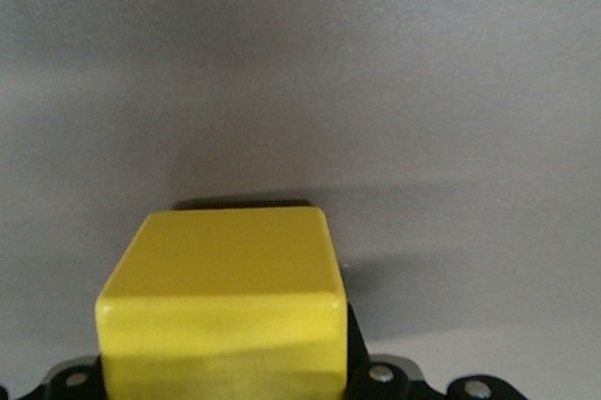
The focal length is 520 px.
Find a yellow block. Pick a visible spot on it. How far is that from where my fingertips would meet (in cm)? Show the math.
Where the fingertips would meet: at (241, 326), depth ~ 16.4 cm
Yellow block: at (223, 303), depth ~ 10.3 cm
Ahead = object depth - fingertip depth = 10.3 - 16.4 = -6.1 cm
Right of the fingertips ~ 0.0 cm
Down from the fingertips ~ -2.7 cm
Total distance = sqrt(ahead**2 + right**2 + down**2) = sqrt((-6.1)**2 + 0.0**2 + (-2.7)**2) = 6.7 cm
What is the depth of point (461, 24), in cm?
13.5
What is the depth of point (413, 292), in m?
0.160
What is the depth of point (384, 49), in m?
0.137
